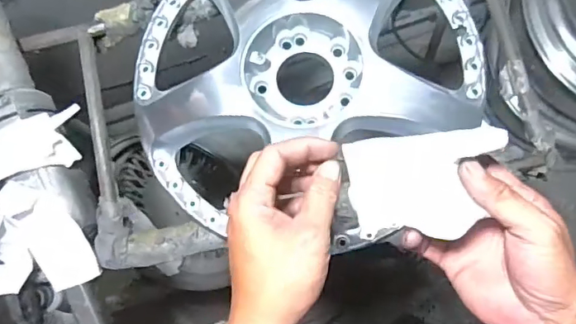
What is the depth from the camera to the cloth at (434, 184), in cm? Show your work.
Edge pixels: (344, 161), (508, 141)
Physical span across the line of sight ≈ 11.5 cm
Span in the image = √((508 − 344)² + (161 − 141)²) = 165 px
Focal length ≈ 500 px
Depth = focal length × physical span / span in the image = 500 × 11.5 / 165 = 34.8 cm
